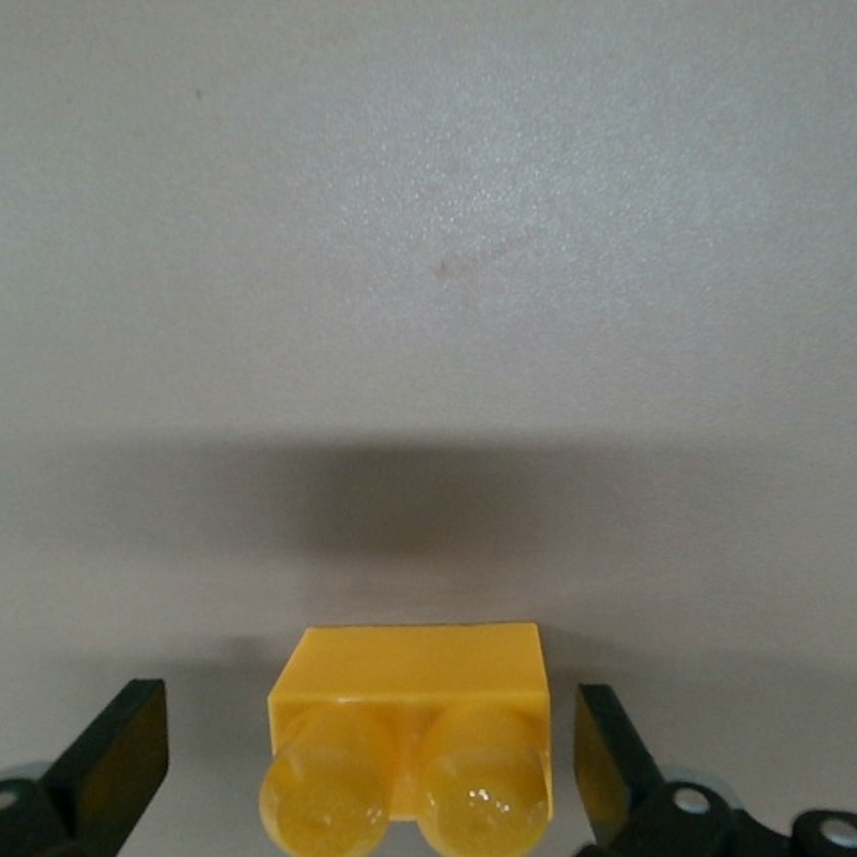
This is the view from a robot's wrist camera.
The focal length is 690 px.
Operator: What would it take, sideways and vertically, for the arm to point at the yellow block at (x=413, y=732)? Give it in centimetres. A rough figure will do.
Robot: 1cm to the right, then 0cm down
